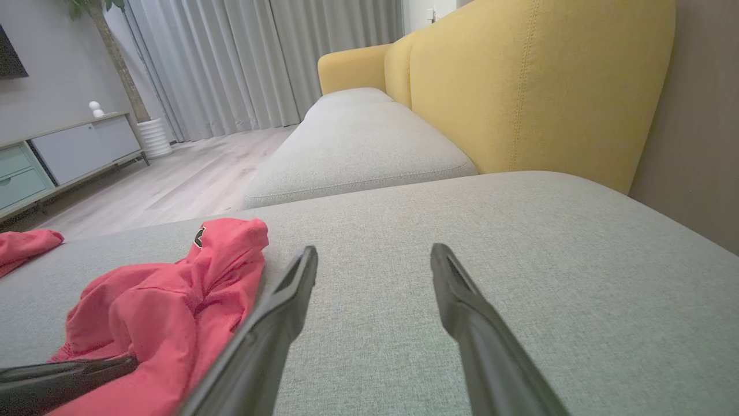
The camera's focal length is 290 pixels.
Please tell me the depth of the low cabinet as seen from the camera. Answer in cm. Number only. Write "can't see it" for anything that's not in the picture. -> 191.3
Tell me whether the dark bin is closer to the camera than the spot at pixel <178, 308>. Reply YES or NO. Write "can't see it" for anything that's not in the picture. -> can't see it
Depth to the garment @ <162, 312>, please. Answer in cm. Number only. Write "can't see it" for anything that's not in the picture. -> 19.0
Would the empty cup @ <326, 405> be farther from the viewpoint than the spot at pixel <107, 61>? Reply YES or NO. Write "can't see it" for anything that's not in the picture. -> can't see it
